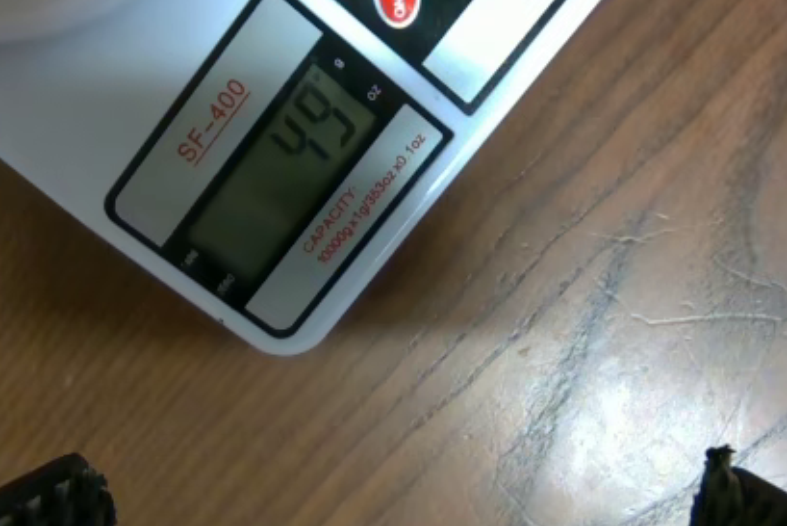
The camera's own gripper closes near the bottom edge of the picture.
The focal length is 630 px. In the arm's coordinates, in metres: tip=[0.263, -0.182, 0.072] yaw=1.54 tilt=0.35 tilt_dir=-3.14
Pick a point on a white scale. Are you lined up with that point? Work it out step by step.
White scale: pixel (251, 122)
Spot straight below the gripper: (406, 366)
Gap right in the picture ≈ -0.037 m
Gap up in the picture ≈ 0.064 m
Picture right, in the arm's axes = (cos(yaw), sin(yaw)) = (cos(1.54), sin(1.54)) = (0.031, 1.000)
Picture up, in the arm's axes = (-sin(yaw), cos(yaw)) = (-1.000, 0.031)
Move = gap right · picture right + gap up · picture up = -0.037 · (0.031, 1.000) + 0.064 · (-1.000, 0.031) = (-0.065, -0.035) m
New position = tip + move = (0.263, -0.182) + (-0.065, -0.035) = (0.198, -0.217) m
Distance to move = √((-0.065)² + (-0.035)²) = 0.074 m
Lined up (within 0.02 m)? 0.074 ≥ 0.02, so no
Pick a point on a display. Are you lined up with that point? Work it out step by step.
Display: pixel (301, 153)
Spot straight below the gripper: (406, 366)
Gap right in the picture ≈ -0.026 m
Gap up in the picture ≈ 0.057 m
Picture right, in the arm's axes = (cos(yaw), sin(yaw)) = (cos(1.54), sin(1.54)) = (0.031, 1.000)
Picture up, in the arm's axes = (-sin(yaw), cos(yaw)) = (-1.000, 0.031)
Move = gap right · picture right + gap up · picture up = -0.026 · (0.031, 1.000) + 0.057 · (-1.000, 0.031) = (-0.058, -0.024) m
New position = tip + move = (0.263, -0.182) + (-0.058, -0.024) = (0.205, -0.206) m
Distance to move = √((-0.058)² + (-0.024)²) = 0.063 m
Lined up (within 0.02 m)? 0.063 ≥ 0.02, so no
